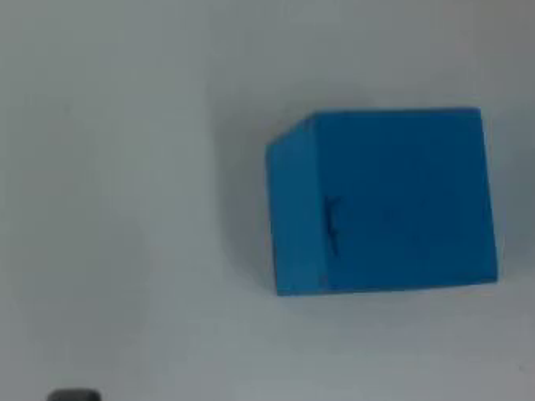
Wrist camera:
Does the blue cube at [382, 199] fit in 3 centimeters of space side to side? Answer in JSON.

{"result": false}

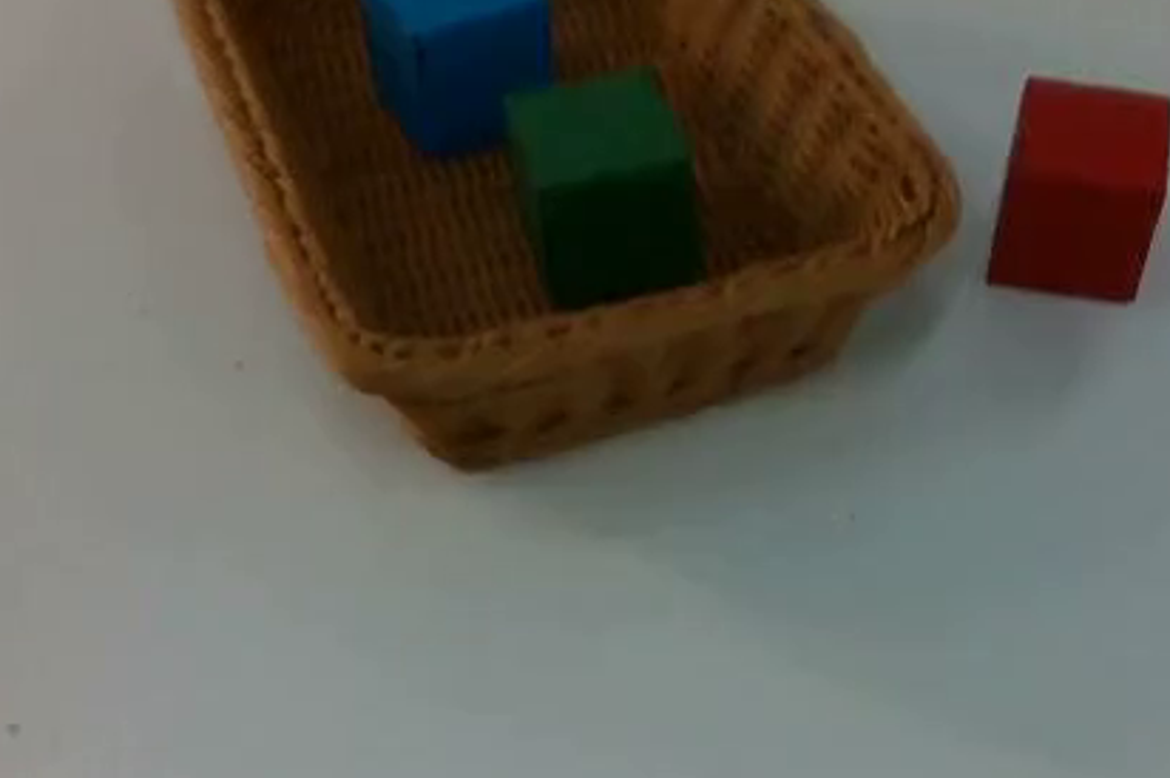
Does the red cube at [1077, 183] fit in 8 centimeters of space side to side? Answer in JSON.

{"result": true}

